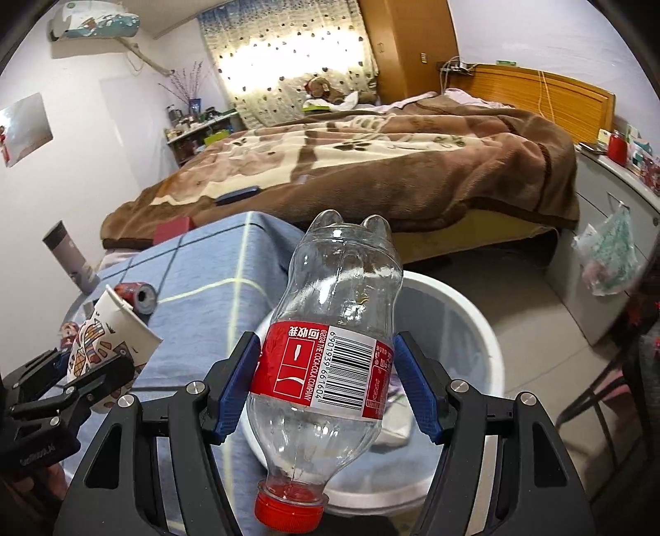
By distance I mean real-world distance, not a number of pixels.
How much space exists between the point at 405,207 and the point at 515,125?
24.96 inches

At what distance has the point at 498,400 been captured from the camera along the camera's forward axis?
66 mm

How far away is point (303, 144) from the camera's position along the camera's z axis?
0.95m

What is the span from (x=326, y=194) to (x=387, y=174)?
159mm

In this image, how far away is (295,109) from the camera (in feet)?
7.13

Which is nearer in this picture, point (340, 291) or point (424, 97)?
point (340, 291)

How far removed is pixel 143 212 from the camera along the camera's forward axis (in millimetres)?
738

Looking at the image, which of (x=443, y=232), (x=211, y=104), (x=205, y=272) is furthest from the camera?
(x=211, y=104)

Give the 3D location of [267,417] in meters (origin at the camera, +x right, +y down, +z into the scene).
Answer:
(-0.022, 0.056, 0.086)

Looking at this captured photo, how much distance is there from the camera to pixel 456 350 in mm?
235

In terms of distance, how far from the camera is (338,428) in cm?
8.2

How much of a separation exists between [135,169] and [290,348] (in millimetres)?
2148

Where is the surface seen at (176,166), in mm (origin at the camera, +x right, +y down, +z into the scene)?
(-1434, -1043, 2017)

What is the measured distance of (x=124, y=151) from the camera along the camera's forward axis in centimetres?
129.7

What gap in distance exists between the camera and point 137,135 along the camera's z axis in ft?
4.70

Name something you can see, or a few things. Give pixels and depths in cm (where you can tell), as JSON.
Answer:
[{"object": "bed", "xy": [371, 165], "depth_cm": 60.2}, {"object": "cup", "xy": [107, 334]}, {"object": "cabinet", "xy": [583, 302]}, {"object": "grey flask", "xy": [70, 258]}, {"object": "white trash bin", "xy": [487, 351], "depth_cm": 17.9}, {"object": "empty clear plastic bottle", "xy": [334, 330]}]

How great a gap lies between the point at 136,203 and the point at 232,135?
3.432 ft

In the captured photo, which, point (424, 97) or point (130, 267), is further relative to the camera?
point (424, 97)
